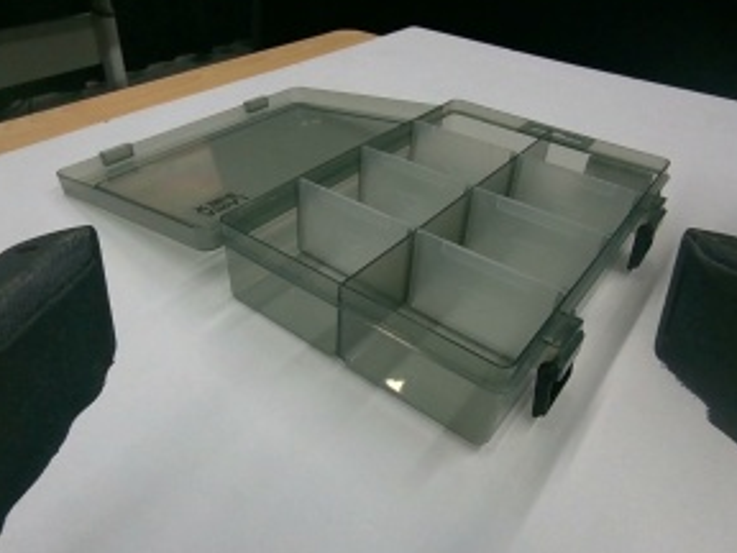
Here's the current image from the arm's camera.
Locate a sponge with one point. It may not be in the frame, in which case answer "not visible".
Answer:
not visible
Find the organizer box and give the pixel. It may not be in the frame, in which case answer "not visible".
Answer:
column 405, row 257
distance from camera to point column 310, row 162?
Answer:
34.9 cm
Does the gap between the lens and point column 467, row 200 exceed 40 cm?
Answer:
nope
